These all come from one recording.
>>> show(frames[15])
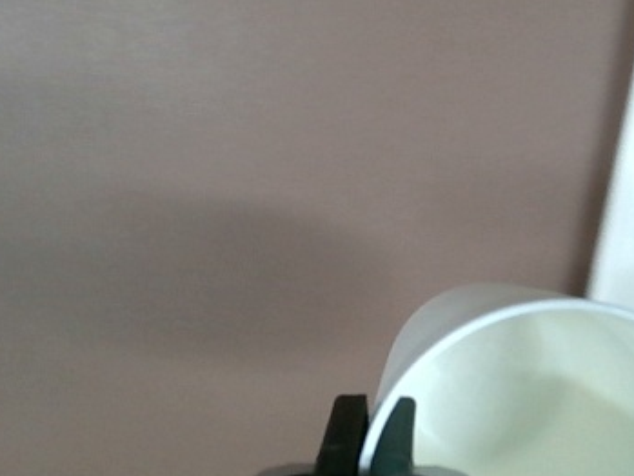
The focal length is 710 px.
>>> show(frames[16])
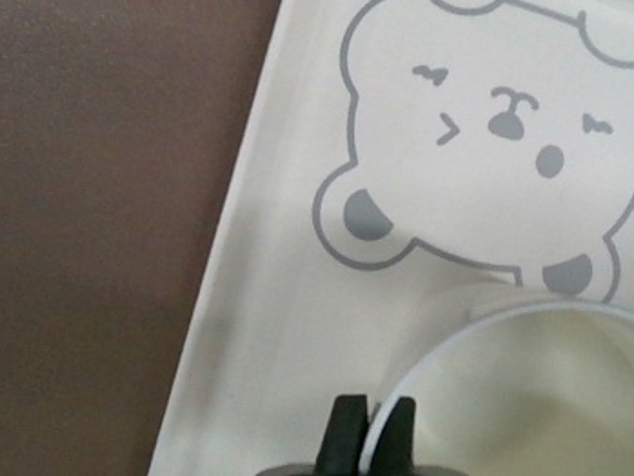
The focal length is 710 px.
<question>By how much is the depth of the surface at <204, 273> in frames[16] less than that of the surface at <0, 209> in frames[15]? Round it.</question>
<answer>13 cm</answer>
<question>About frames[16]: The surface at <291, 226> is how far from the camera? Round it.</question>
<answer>21 cm</answer>
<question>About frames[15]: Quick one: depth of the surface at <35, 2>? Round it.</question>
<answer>33 cm</answer>
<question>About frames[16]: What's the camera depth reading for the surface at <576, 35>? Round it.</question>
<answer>19 cm</answer>
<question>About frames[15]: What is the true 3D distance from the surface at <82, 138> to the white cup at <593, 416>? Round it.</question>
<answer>25 cm</answer>
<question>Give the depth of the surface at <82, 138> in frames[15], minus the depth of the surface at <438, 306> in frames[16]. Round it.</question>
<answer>13 cm</answer>
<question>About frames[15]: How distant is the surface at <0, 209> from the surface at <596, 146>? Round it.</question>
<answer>28 cm</answer>
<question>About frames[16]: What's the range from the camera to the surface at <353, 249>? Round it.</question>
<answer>21 cm</answer>
